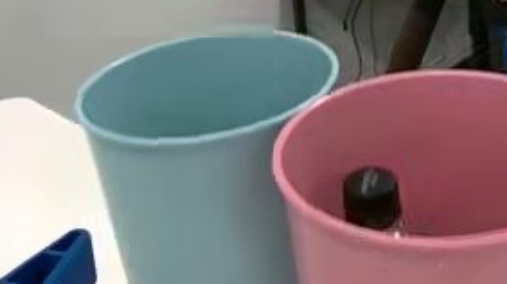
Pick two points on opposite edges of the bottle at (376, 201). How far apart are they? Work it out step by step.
Real span ≈ 2.9 cm
Edges: (344, 206), (399, 199)
Span in the image = √((399 − 344)² + (206 − 199)²) = 55 px
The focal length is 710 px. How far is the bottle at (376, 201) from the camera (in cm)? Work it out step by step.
Distance from the camera = focal length × real span ÷ span in the image = 710 × 2.9 ÷ 55 = 37.4 cm
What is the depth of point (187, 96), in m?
0.523
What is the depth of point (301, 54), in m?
0.501
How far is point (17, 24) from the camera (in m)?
1.485
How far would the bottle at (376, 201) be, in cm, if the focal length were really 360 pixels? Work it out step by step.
Distance from the camera = focal length × real span ÷ span in the image = 360 × 2.9 ÷ 55 = 19.0 cm
